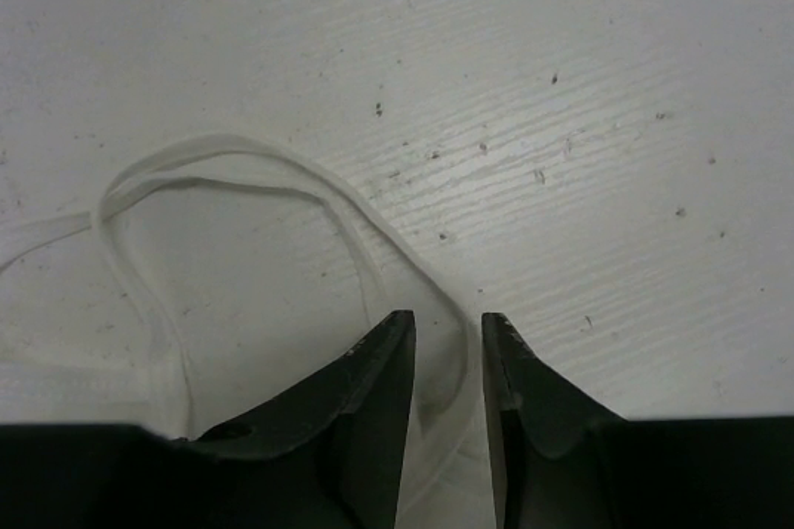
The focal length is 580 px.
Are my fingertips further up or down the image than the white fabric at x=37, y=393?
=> In the image, the fingertips appear further up.
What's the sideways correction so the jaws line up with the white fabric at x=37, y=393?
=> It's 10.6cm to the left.
